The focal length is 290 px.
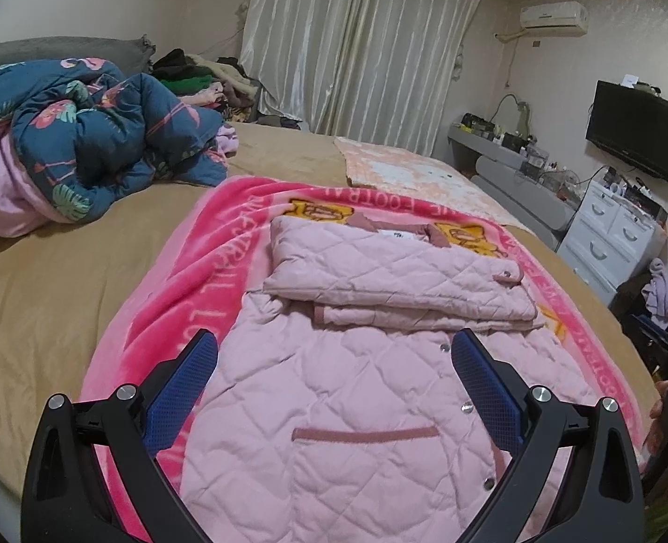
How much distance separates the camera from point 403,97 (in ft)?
7.987

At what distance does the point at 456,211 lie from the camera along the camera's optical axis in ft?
2.598

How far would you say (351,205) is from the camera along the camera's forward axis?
0.755m

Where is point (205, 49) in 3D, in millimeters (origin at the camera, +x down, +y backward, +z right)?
(-2106, -1944, -1243)

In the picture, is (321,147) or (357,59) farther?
(357,59)

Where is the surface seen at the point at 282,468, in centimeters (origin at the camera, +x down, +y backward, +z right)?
(16.6, -19.7, -4.2)

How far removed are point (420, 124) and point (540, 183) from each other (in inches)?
55.13

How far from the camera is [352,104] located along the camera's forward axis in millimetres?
2432

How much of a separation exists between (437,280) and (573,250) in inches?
60.82

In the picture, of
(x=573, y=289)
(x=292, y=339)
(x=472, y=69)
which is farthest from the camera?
(x=472, y=69)

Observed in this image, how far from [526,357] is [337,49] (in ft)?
9.085

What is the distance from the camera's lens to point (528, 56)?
1746mm

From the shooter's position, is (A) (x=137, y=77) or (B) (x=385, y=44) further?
(B) (x=385, y=44)

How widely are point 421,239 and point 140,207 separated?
0.683 metres

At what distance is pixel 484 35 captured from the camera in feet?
6.491

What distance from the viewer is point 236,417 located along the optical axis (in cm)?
22.5

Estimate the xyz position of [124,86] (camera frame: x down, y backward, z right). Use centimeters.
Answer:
(-48.0, -48.8, -56.2)

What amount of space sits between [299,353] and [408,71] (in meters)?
2.926

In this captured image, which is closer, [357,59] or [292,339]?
[292,339]

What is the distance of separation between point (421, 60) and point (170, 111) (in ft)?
8.631

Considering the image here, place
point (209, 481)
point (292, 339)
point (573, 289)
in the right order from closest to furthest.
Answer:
point (209, 481), point (292, 339), point (573, 289)

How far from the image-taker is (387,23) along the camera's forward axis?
192.7 centimetres

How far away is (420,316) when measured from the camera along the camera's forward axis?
1.252 ft
